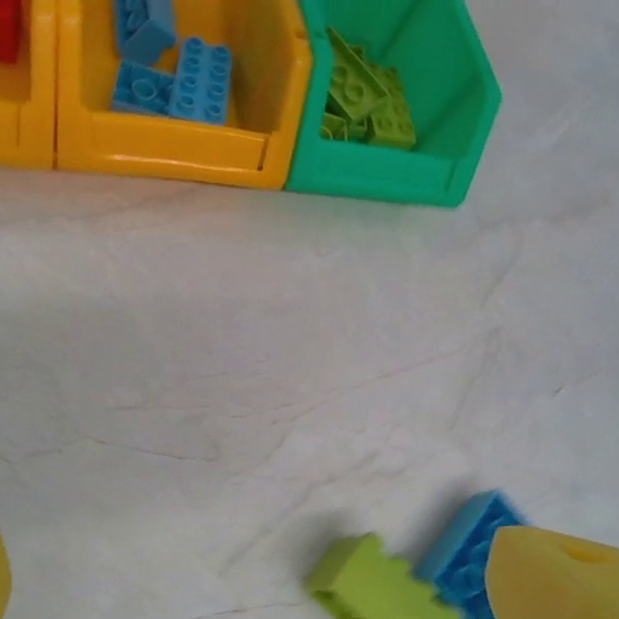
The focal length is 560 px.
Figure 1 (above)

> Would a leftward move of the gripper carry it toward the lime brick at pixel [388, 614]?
No
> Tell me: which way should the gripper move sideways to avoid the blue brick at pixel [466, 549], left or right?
Left
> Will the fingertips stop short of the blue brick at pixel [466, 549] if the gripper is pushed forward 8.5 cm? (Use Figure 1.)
Yes
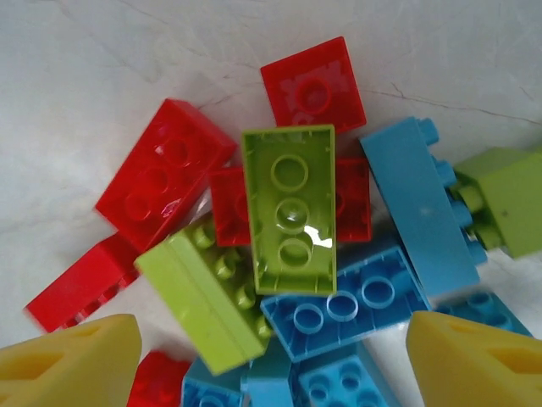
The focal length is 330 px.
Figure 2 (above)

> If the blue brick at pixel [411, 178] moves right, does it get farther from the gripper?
Yes
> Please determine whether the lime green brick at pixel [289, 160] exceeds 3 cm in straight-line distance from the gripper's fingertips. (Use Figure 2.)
Yes
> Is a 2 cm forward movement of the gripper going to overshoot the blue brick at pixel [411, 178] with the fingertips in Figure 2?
No
